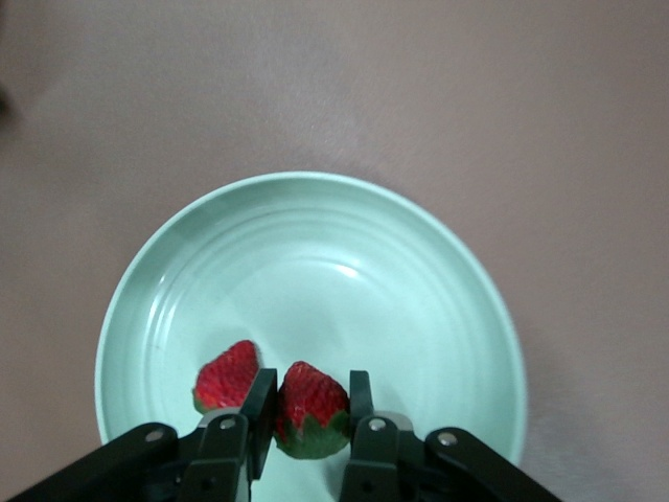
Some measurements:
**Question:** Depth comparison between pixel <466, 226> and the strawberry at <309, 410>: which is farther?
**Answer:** Pixel <466, 226>, I'd say.

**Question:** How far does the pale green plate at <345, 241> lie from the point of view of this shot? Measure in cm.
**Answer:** Estimated at 20.1 centimetres.

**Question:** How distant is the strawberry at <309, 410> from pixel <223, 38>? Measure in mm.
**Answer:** About 198 millimetres, straight-line.

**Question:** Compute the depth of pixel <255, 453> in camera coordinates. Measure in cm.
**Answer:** 12.4 centimetres, roughly.

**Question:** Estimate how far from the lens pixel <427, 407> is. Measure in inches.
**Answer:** 7.6 inches or so.

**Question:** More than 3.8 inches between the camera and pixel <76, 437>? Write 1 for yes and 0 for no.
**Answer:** 1

